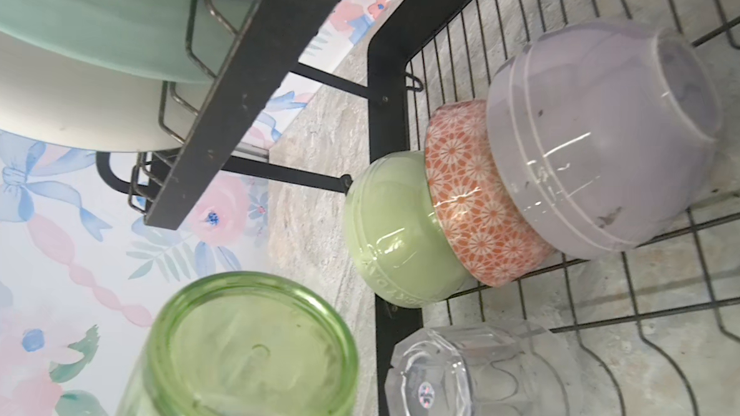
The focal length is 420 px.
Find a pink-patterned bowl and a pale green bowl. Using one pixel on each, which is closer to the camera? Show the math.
Pink-patterned bowl: at (498, 247), depth ≈ 23.0 cm
Pale green bowl: at (407, 265), depth ≈ 28.2 cm
Depths: 23.0 < 28.2
Closer to the camera: pink-patterned bowl
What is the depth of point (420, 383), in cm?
23.9
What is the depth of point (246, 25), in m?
0.115
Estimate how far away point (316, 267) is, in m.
0.608
